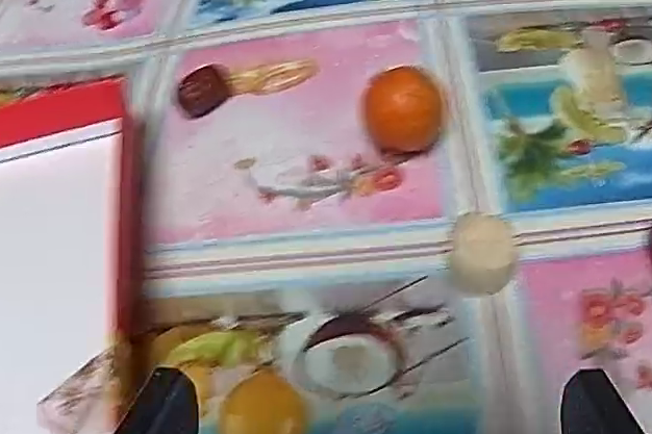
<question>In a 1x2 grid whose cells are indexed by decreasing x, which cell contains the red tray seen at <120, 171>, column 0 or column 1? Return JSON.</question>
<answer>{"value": "column 1"}</answer>
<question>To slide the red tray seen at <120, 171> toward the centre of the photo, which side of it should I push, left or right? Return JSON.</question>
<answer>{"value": "left"}</answer>
